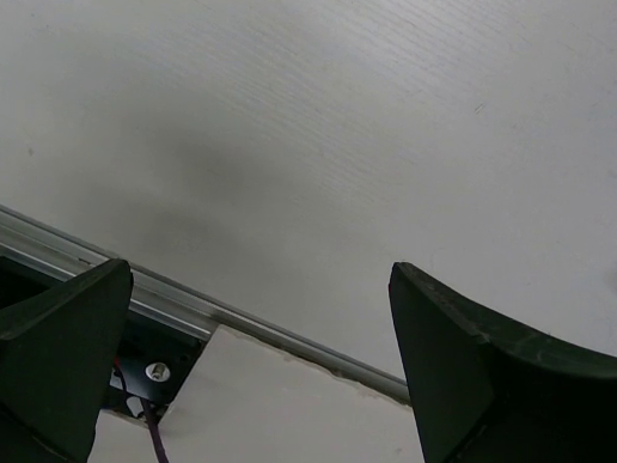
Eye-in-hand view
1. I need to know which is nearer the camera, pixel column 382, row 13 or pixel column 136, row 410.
Pixel column 382, row 13
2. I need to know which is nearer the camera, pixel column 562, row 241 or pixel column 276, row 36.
Pixel column 276, row 36
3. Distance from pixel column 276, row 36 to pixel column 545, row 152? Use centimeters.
18.1 cm
